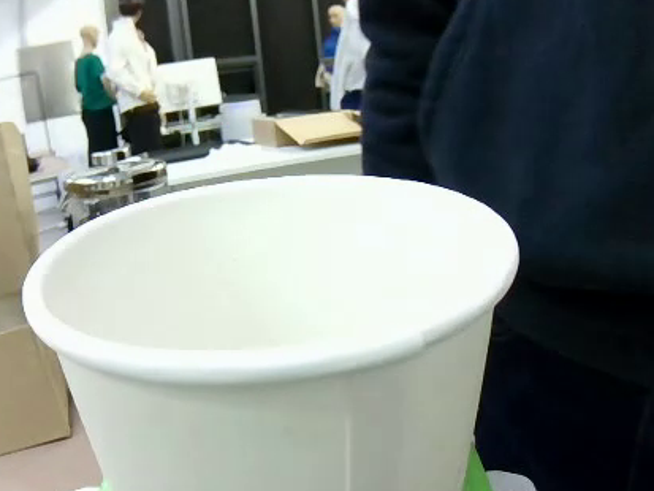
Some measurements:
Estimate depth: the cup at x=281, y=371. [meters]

I'd estimate 0.059 m.

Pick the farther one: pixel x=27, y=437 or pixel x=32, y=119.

Pixel x=32, y=119 sits farther back.

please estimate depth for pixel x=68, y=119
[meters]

About 5.537 m from the camera.

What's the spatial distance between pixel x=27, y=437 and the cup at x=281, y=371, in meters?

0.389 m

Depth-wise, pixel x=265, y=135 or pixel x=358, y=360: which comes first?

Looks like pixel x=358, y=360.

